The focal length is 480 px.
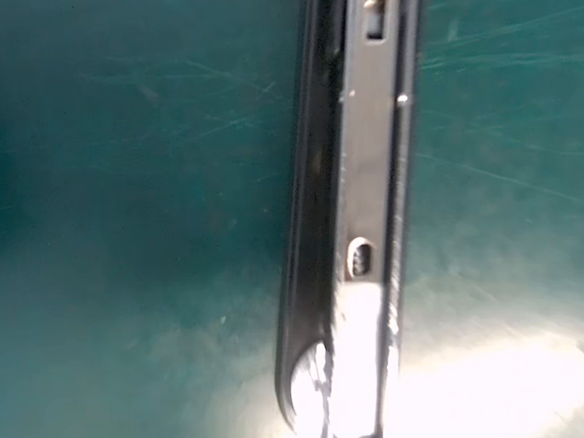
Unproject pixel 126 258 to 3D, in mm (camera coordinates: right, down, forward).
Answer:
(-51, 11, 151)

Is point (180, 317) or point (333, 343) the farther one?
point (180, 317)

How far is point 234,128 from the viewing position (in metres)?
0.145

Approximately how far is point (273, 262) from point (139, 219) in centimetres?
4.3

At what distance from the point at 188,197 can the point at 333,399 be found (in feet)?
0.223

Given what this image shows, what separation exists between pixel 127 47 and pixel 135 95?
0.52 inches

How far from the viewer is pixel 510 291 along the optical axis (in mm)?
155

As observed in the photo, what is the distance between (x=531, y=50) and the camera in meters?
0.143

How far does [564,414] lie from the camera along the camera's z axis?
16.2 centimetres

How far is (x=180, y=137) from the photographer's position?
145 millimetres

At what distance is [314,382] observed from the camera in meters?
0.143

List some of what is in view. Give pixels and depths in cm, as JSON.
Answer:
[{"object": "black stapler", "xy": [375, 117], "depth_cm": 11.9}]

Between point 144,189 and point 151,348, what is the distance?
47 mm

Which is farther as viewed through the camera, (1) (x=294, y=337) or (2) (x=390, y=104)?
(1) (x=294, y=337)

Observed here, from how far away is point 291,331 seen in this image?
14.8cm

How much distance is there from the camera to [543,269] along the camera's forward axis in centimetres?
15.4

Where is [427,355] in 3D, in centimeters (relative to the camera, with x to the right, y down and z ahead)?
(4.3, 4.0, 15.8)
